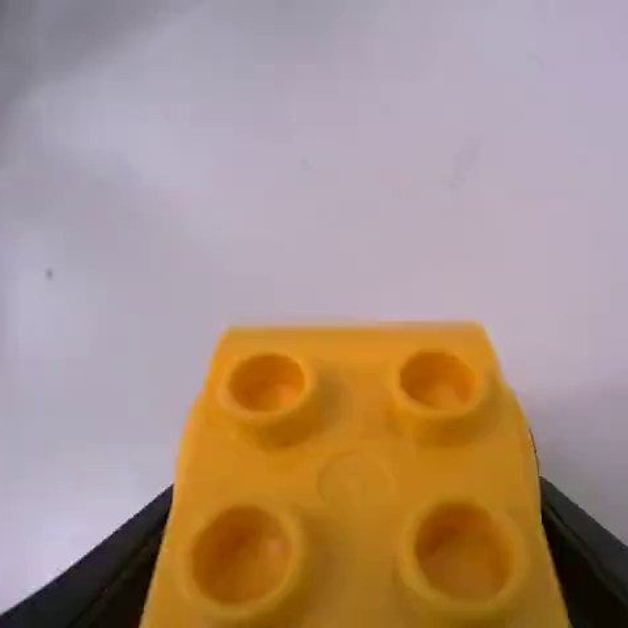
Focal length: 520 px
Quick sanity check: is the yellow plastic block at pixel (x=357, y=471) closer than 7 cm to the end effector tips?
Yes.
